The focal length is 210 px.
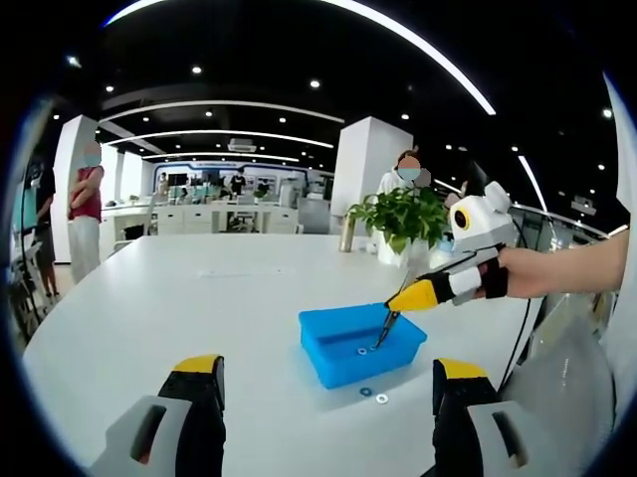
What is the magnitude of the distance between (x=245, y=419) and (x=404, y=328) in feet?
0.897

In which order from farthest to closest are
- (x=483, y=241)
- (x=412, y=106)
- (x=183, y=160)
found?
1. (x=183, y=160)
2. (x=412, y=106)
3. (x=483, y=241)

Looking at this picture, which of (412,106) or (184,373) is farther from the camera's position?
(412,106)

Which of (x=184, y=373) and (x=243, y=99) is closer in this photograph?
(x=184, y=373)

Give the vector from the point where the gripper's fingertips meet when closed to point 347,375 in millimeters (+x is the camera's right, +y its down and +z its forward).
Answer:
(17, 88, 118)

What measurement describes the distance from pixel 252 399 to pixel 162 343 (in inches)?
7.17

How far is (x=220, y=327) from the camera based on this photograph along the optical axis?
1.042 feet

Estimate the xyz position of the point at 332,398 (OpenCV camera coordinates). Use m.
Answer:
(0.002, 0.175, 0.219)

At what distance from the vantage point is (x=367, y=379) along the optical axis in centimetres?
25.6

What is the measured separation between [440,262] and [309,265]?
51.0cm

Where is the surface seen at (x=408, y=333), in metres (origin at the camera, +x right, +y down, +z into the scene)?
(0.126, 0.123, 0.311)

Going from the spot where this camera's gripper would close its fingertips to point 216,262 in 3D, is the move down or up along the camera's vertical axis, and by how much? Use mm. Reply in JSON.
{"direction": "up", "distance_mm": 43}

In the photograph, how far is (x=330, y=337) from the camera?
0.336 meters

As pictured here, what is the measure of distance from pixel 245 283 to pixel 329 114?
3.585 m

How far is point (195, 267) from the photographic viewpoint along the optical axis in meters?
0.539

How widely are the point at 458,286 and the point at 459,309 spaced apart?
1.300ft

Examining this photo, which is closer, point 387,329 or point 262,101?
point 387,329

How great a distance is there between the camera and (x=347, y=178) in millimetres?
3240

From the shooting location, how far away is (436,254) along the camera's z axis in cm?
77.2

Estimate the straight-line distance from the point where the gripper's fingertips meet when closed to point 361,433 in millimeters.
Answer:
148

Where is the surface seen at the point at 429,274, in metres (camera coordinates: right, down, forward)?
(0.110, 0.019, 0.218)

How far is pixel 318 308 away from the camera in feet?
1.438

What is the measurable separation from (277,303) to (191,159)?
554.0 centimetres

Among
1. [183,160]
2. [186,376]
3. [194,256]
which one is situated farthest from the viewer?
[183,160]

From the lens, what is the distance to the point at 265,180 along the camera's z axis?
454.3cm

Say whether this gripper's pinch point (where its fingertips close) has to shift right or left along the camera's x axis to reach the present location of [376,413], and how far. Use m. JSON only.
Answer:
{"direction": "right", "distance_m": 0.051}

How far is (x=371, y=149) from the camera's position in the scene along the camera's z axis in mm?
2823
